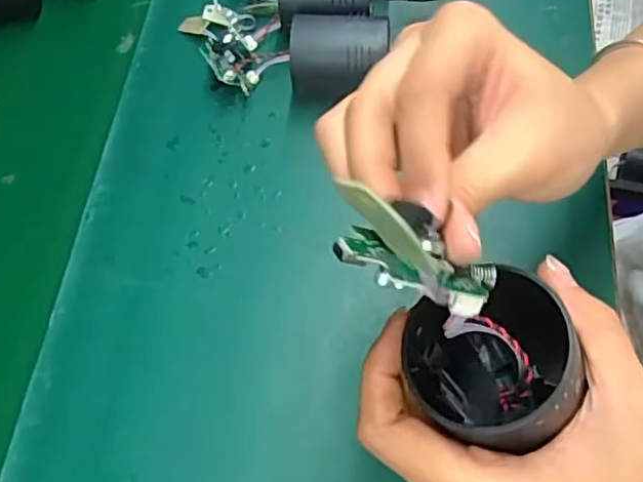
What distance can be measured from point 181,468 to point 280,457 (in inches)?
2.13

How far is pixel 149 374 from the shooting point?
410 millimetres

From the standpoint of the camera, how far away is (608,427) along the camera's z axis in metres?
0.201

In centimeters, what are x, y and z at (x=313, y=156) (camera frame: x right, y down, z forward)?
(-0.4, -6.1, 46.1)

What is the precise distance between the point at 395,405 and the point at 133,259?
27.3cm

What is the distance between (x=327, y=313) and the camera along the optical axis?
16.61 inches

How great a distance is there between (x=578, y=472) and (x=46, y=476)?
0.997 ft

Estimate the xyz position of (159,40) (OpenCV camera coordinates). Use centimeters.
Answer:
(-12.1, -15.5, 50.8)

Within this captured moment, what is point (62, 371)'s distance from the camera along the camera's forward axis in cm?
41.9

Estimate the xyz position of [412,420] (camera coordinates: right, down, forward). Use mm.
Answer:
(29, 54, 207)

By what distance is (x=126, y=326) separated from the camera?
1.387 ft

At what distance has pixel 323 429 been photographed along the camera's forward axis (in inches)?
15.50

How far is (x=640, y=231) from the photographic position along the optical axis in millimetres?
522

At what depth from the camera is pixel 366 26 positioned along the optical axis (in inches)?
17.07

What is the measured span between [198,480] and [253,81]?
0.265 m

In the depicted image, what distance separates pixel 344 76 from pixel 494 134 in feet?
0.814

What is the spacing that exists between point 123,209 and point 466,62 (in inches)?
12.33

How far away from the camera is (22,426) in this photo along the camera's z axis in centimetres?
41.0
